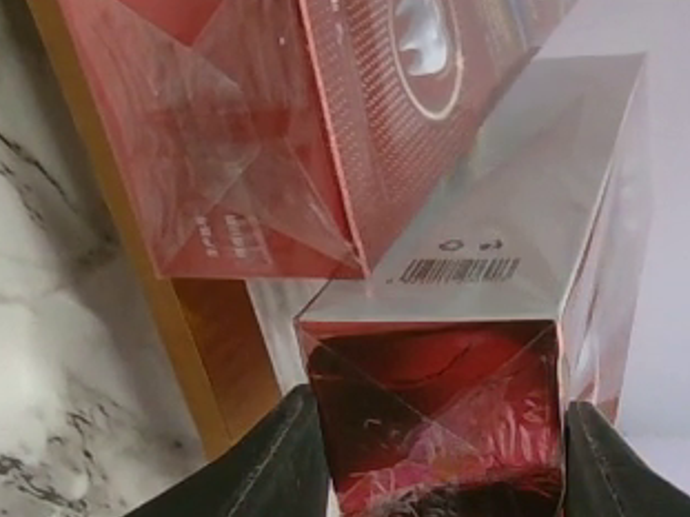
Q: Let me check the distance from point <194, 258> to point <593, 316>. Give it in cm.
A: Roughly 7.1 centimetres.
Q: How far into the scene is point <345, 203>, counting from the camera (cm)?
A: Roughly 13.7 centimetres.
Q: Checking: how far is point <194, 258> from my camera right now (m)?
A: Roughly 0.153 metres.
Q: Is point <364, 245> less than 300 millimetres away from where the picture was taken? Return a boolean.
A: True
